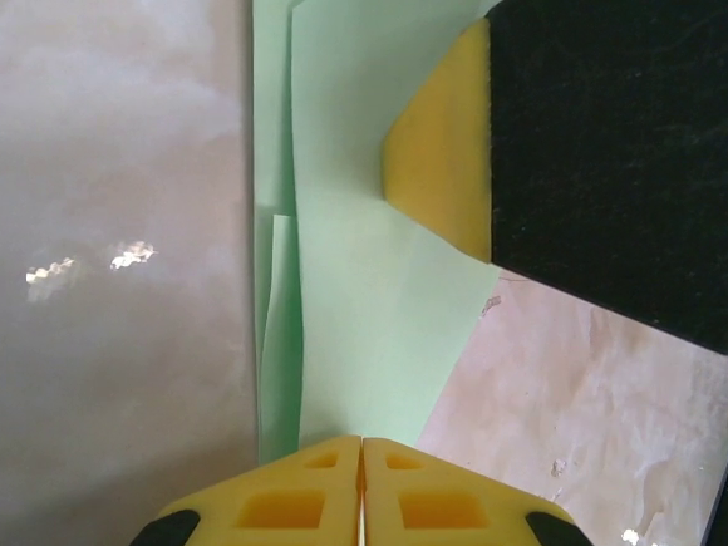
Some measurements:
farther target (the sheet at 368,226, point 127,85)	the sheet at 368,226
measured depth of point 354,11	113 millimeters
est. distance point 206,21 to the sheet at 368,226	52 millimeters
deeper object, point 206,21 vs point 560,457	point 560,457
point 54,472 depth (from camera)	70 millimeters
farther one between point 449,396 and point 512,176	point 449,396
